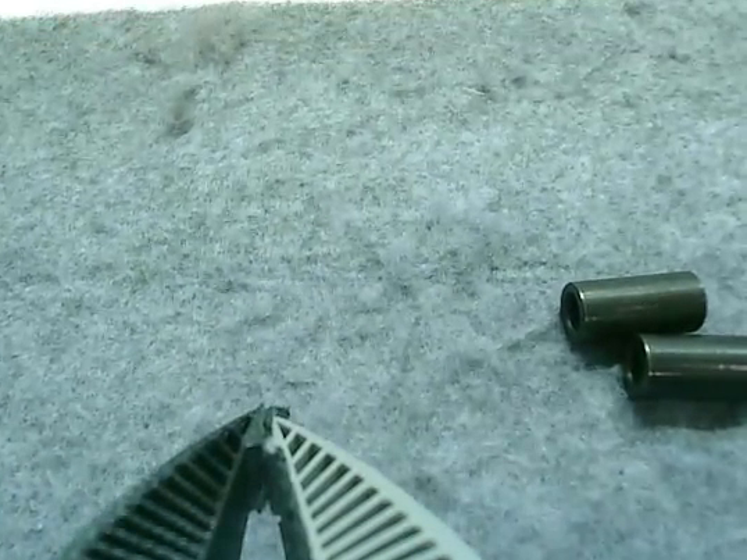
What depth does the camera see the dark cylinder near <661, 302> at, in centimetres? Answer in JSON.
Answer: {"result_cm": 17.7}
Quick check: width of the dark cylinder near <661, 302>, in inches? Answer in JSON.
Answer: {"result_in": 0.6}
